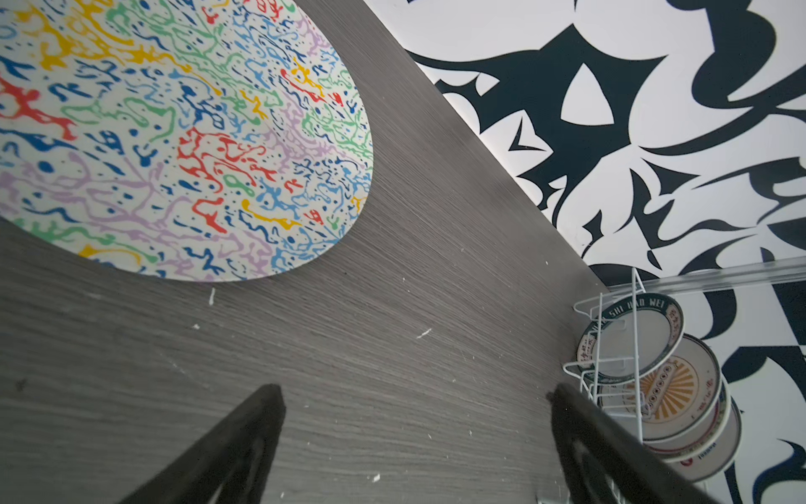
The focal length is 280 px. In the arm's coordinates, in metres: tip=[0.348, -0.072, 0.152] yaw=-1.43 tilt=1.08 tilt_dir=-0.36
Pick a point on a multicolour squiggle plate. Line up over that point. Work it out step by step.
Multicolour squiggle plate: pixel (186, 140)
Where the gripper would land: (272, 390)
Error right in the image: about -0.083 m
Error up in the image: about 0.142 m
Image right, in the arm's axes = (cos(yaw), sin(yaw)) = (cos(-1.43), sin(-1.43)) = (0.140, -0.990)
Image up, in the arm's axes = (-sin(yaw), cos(yaw)) = (0.990, 0.140)
Move = error right * image right + error up * image up = -0.083 * (0.140, -0.990) + 0.142 * (0.990, 0.140) = (0.129, 0.102) m
Goal = tip + move = (0.348, -0.072) + (0.129, 0.102) = (0.477, 0.030) m
Distance to move = sqrt(0.129^2 + 0.102^2) = 0.164 m
Already lined up (within 0.02 m)? 0.164 >= 0.02, so no
